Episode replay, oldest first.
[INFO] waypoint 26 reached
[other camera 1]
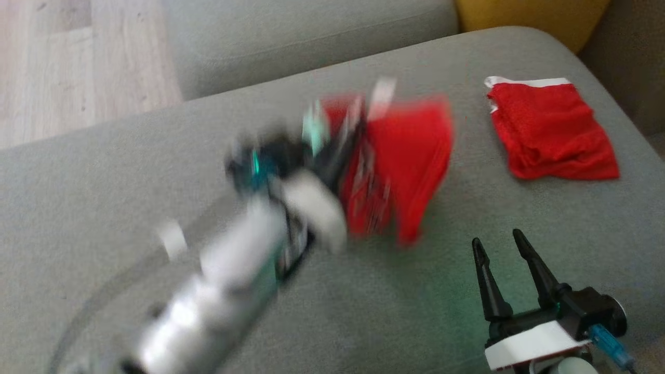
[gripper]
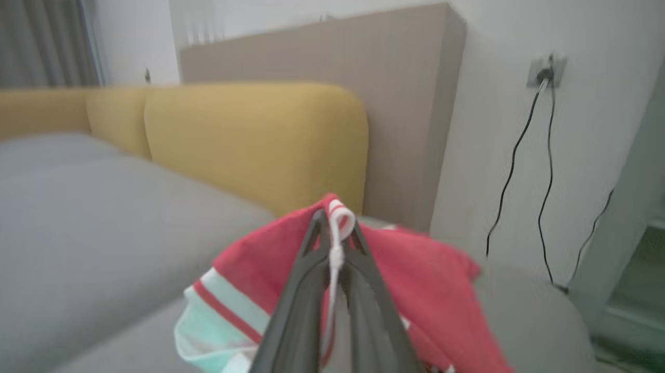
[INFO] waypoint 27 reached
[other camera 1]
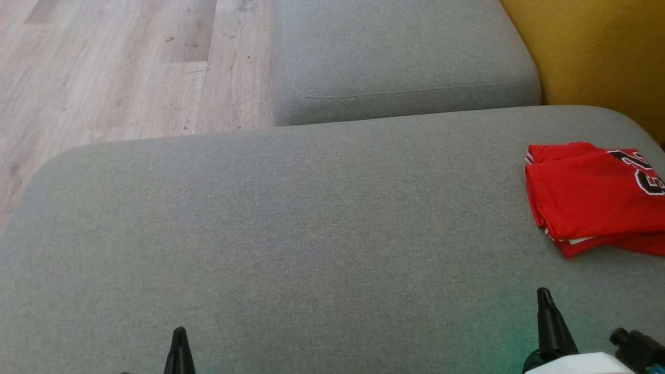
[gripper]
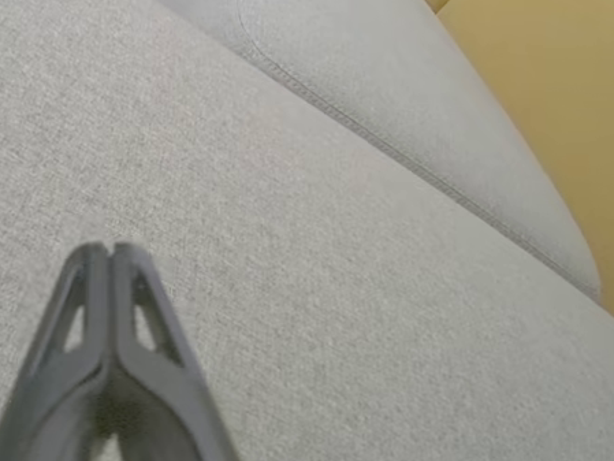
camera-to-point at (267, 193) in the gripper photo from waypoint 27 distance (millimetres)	310
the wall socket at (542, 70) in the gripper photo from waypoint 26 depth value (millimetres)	695
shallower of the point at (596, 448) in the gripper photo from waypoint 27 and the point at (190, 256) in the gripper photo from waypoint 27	point at (190, 256) in the gripper photo from waypoint 27
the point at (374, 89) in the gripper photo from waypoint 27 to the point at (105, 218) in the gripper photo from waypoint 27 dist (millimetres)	532
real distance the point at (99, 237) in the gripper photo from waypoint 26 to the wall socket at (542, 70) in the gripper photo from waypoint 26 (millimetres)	1181
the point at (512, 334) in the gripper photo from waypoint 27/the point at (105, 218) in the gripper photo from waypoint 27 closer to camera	point at (105, 218) in the gripper photo from waypoint 27
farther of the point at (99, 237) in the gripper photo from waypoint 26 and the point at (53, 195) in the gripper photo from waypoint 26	point at (53, 195) in the gripper photo from waypoint 26
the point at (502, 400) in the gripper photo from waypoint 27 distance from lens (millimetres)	334
